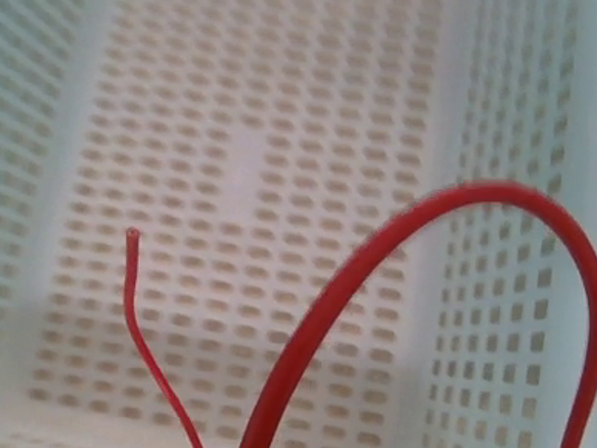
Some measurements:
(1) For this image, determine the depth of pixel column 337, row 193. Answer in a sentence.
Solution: The depth at pixel column 337, row 193 is 11.8 inches.
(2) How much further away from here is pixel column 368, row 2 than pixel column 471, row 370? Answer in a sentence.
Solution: The distance from the camera to pixel column 368, row 2 minus the distance to pixel column 471, row 370 comes out to 3.5 inches.
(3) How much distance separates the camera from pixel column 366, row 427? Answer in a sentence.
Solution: The estimated depth of pixel column 366, row 427 from the camera is 10.7 inches.
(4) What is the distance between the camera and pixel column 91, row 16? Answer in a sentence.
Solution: Pixel column 91, row 16 appears at a camera distance of 12.6 inches.
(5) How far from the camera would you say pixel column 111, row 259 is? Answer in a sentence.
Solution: The depth of pixel column 111, row 259 is 11.6 inches.
